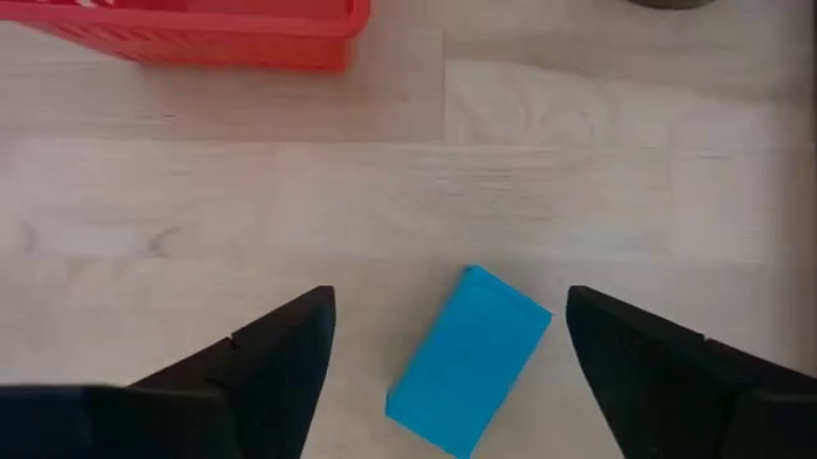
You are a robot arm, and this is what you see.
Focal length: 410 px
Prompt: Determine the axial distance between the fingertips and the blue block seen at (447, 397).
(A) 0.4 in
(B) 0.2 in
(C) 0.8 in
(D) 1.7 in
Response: C

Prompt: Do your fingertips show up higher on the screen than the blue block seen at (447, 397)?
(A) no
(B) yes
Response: B

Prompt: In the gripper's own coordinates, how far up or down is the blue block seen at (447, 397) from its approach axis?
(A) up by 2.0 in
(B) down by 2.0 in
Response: B

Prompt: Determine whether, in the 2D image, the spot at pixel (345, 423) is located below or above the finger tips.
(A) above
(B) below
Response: B

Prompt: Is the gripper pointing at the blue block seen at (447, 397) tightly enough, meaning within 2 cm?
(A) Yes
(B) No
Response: B

